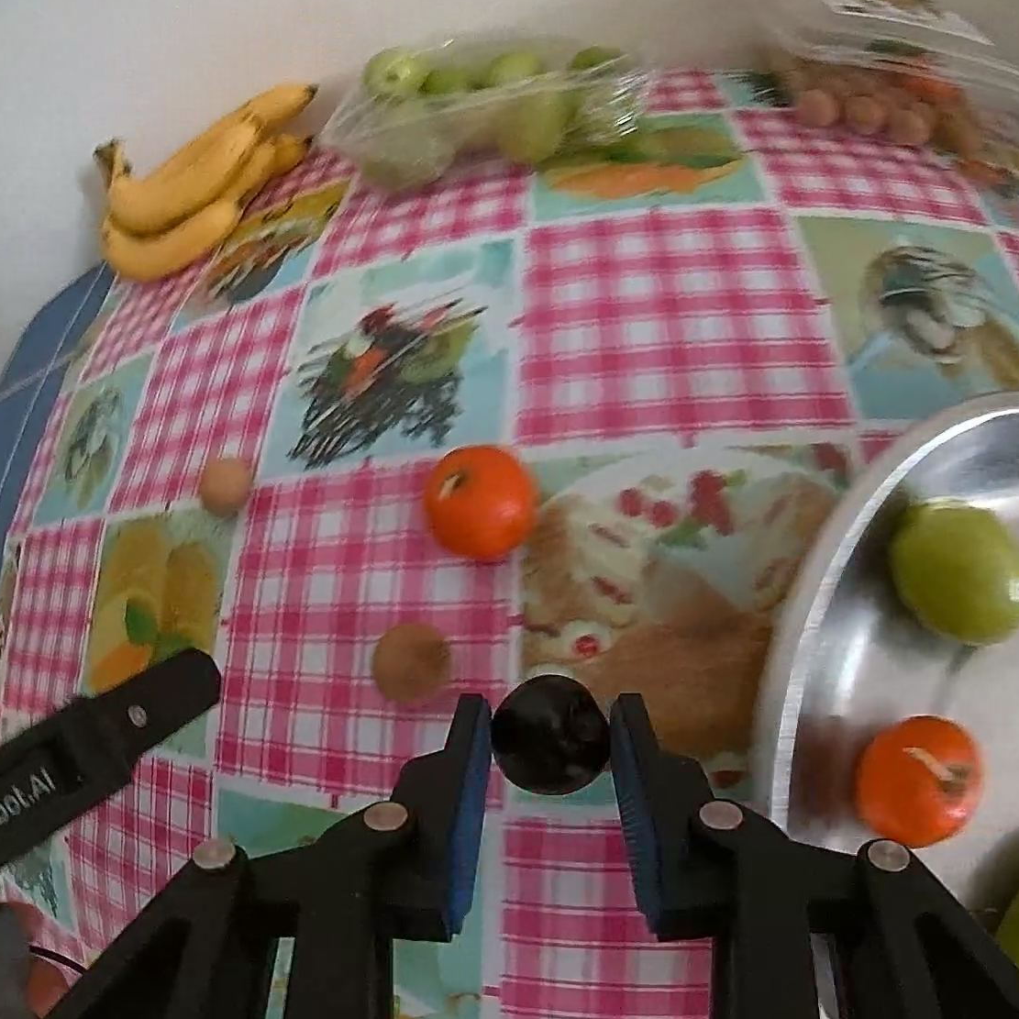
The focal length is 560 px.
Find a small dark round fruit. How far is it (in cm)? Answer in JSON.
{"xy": [549, 748], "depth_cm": 11.4}
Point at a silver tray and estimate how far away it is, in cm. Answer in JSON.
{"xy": [786, 661], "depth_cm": 12.9}
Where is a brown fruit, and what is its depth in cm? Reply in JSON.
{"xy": [412, 661], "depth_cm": 16.6}
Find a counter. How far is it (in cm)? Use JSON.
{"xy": [639, 322], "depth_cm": 21.0}
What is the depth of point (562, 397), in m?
0.206
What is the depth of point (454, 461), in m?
0.174
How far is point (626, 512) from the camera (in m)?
0.187
